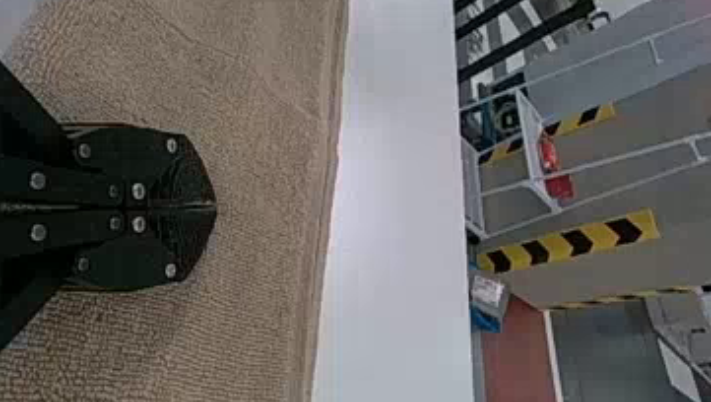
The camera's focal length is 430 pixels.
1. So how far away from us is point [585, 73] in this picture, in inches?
87.8 in
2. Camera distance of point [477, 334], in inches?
78.7 in
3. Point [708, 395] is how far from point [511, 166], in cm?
744.4 cm
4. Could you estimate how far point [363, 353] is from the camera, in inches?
10.3 in
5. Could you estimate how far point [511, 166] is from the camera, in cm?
229.7 cm
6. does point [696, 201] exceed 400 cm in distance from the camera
nope
